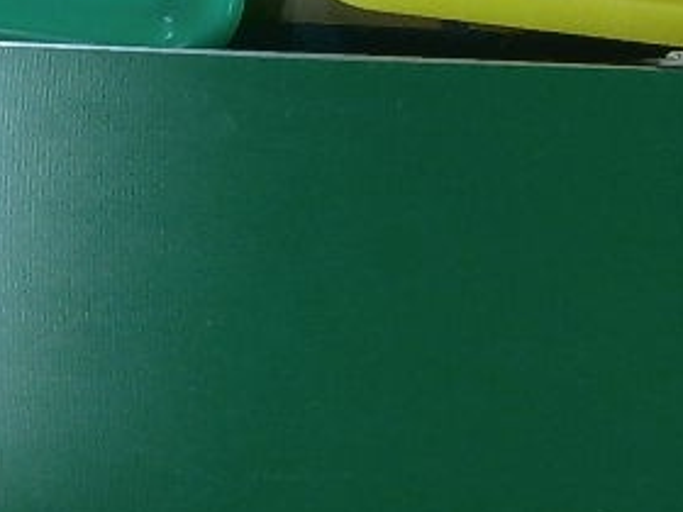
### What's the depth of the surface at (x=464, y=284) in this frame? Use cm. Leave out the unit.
35.1

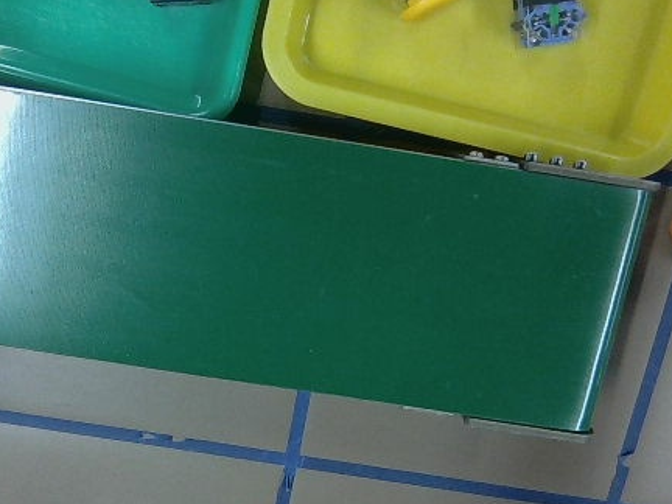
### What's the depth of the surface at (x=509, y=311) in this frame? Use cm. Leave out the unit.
42.7

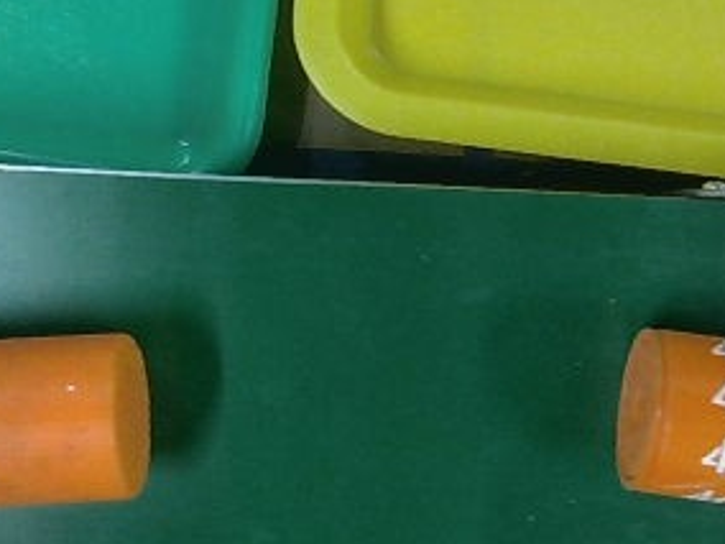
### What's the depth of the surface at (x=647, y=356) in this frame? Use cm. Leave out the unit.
32.7

